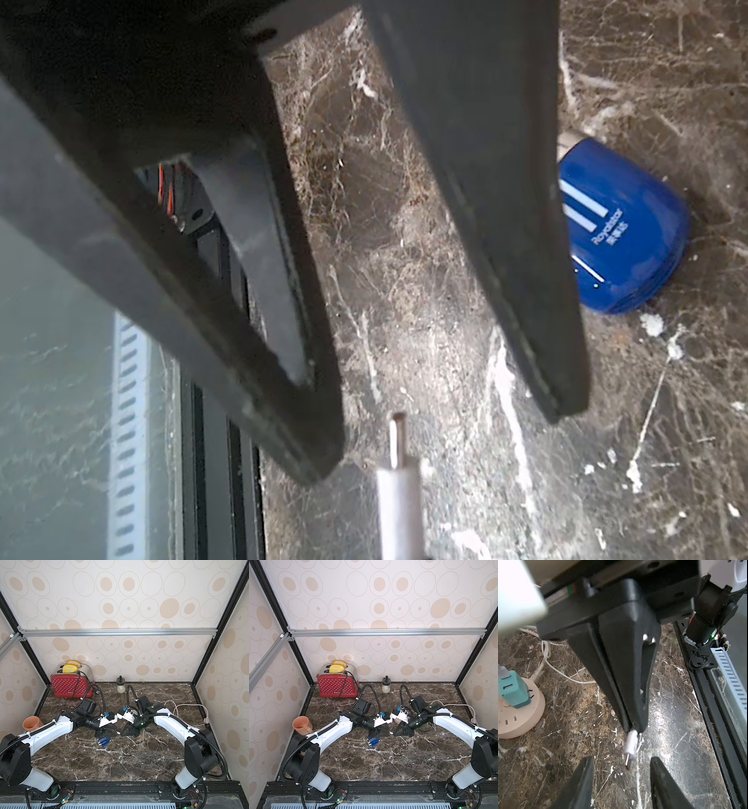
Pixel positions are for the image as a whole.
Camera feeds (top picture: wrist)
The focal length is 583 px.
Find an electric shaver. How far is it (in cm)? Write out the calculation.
Pixel: (628, 236)
Edge pixels: (616, 152), (641, 306)
Size in pixels = √((641 − 616)² + (306 − 152)²) = 156 px
Physical size ≈ 5.8 cm
Distance = focal length × physical size / size in pixels = 583 × 5.8 / 156 = 21.7 cm
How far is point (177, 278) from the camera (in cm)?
8.3
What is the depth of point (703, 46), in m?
0.256
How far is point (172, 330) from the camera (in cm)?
8.5
